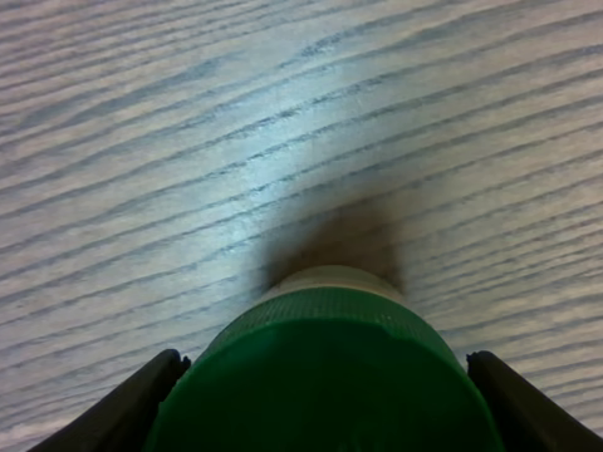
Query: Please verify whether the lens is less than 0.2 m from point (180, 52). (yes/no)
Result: yes
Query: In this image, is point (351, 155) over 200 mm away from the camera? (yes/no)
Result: no
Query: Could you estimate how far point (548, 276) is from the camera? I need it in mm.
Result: ~155 mm
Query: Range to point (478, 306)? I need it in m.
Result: ~0.158 m
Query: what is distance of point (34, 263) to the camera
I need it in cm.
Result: ~16.8 cm
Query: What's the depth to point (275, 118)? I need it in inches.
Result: ~6.1 in
